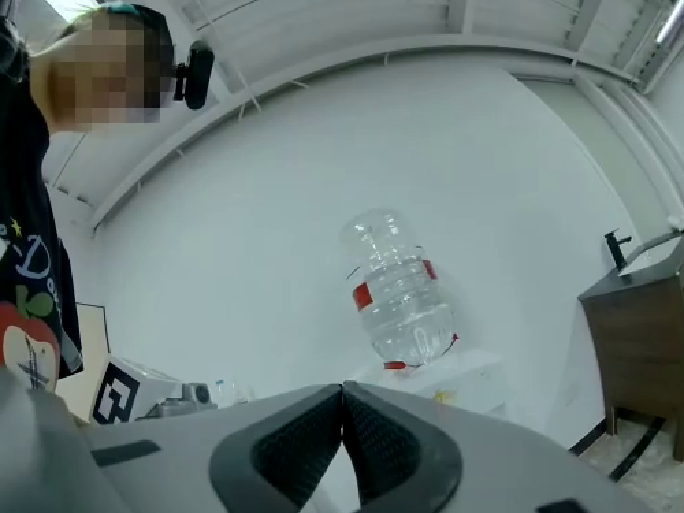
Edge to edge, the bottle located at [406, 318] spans 0.226 m.
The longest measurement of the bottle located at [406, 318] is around 0.427 m.
